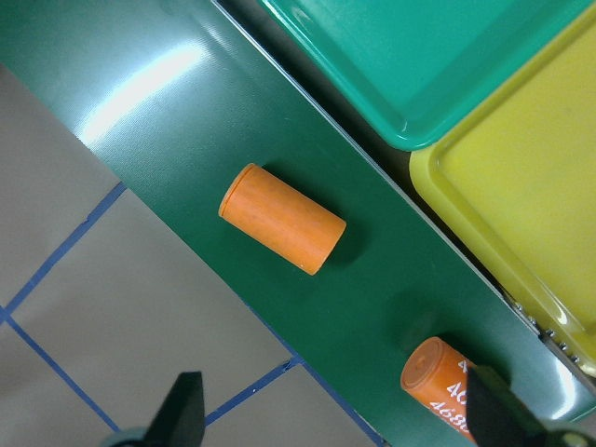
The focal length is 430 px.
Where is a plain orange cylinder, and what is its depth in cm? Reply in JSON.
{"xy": [276, 214], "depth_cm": 29.4}
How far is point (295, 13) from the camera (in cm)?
32.1
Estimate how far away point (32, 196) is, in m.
0.427
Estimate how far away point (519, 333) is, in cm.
32.2
